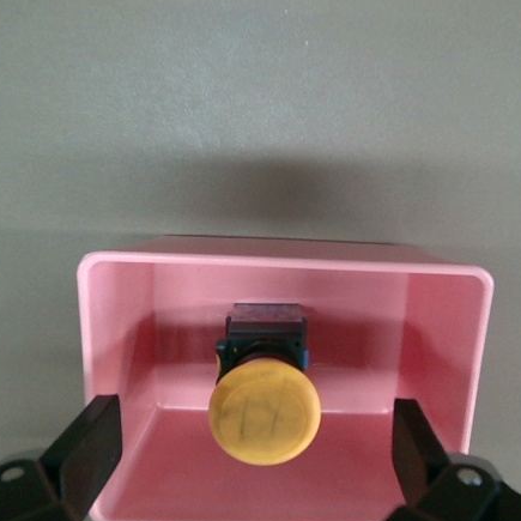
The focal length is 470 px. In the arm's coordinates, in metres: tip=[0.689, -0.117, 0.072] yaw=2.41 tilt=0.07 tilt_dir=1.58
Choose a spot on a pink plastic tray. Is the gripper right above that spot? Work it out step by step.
Pink plastic tray: at (110, 347)
Where the gripper would land: (261, 410)
Offset right in the image ~ -0.056 m
Offset up in the image ~ 0.019 m
Image right, in the arm's axes = (cos(yaw), sin(yaw)) = (cos(2.41), sin(2.41)) = (-0.744, 0.668)
Image up, in the arm's axes = (-sin(yaw), cos(yaw)) = (-0.668, -0.744)
Move = offset right * image right + offset up * image up = -0.056 * (-0.744, 0.668) + 0.019 * (-0.668, -0.744) = (0.029, -0.052) m
New position = tip + move = (0.689, -0.117) + (0.029, -0.052) = (0.718, -0.169) m
Distance to move = sqrt(0.029**2 + (-0.052)**2) = 0.060 m
Lined up (within 0.02 m)? 0.060 >= 0.02, so no
